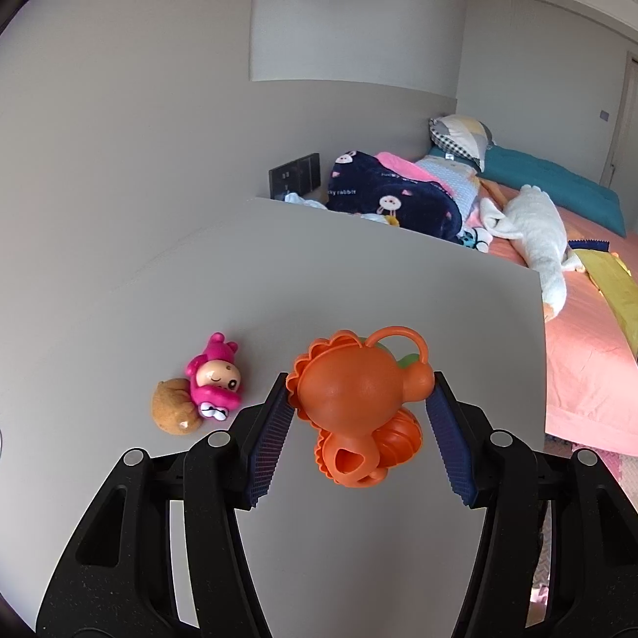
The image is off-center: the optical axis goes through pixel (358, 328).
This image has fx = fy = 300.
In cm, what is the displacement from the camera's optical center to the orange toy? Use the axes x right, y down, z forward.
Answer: (-0.4, 2.3, 9.5)
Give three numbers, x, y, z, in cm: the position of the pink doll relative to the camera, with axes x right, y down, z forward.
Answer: (-10.1, 4.4, 18.6)
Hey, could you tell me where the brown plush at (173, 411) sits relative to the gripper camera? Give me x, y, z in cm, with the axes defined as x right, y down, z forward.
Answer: (-12.7, 6.6, 16.8)
